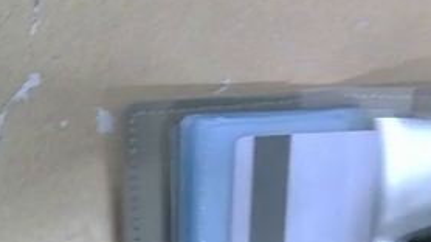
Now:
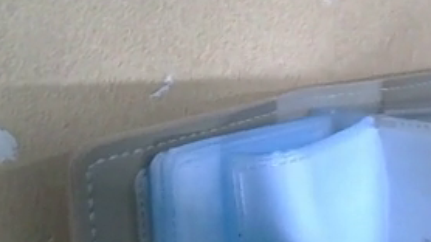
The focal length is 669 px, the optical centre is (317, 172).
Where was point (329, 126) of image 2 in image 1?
[352, 118]
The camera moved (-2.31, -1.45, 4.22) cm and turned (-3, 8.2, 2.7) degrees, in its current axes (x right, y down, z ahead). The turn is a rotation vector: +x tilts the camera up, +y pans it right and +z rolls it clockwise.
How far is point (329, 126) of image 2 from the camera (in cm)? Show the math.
Match in image 1: (352, 118)
Lens distortion: small
Without the rotation = (352, 118) rotated by (3, -8.2, -2.7) degrees = (253, 83)
Disparity in x = 253 - 329 = -76 px
Pixels from centre = 253 - 317 = -64 px
Depth = (focal length * move right - pixels from centre * move ahead) / disparity = (669 * (-2.31) - (-64) * 4.22) / (-76) = (-1545.39 - (-270.08)) / (-76) = -1275.31 / (-76) = 16.8 cm
